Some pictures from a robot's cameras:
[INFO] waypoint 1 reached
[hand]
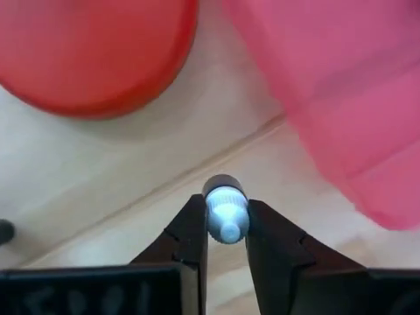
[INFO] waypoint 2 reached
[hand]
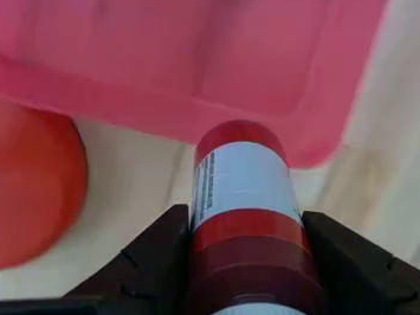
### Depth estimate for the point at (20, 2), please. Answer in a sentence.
The point at (20, 2) sits about 23.5 centimetres away.

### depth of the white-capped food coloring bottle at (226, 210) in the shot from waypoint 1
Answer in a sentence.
Its depth is about 9.1 centimetres.

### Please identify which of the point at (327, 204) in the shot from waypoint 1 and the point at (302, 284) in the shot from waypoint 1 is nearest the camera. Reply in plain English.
Looks like the point at (302, 284) in the shot from waypoint 1.

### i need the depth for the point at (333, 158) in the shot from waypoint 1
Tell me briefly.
Depth: 20.0 centimetres.

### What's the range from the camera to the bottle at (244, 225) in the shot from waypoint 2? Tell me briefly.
Approximately 8.7 centimetres.

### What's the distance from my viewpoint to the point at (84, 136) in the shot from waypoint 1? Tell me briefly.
Roughly 20.2 centimetres.

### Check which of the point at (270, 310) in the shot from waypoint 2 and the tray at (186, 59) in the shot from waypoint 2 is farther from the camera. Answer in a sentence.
I'd go with the tray at (186, 59) in the shot from waypoint 2.

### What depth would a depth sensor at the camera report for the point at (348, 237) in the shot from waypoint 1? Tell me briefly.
About 20.5 centimetres.

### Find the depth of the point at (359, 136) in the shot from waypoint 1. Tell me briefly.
Roughly 19.9 centimetres from the viewpoint.

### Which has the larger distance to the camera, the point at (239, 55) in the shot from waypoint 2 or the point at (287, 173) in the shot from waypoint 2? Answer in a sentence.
The point at (239, 55) in the shot from waypoint 2 is the farther one.

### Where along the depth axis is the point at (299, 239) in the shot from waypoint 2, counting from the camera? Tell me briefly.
About 8.7 centimetres.

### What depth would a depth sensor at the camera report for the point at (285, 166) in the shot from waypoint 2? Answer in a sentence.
It's about 12.3 centimetres away.

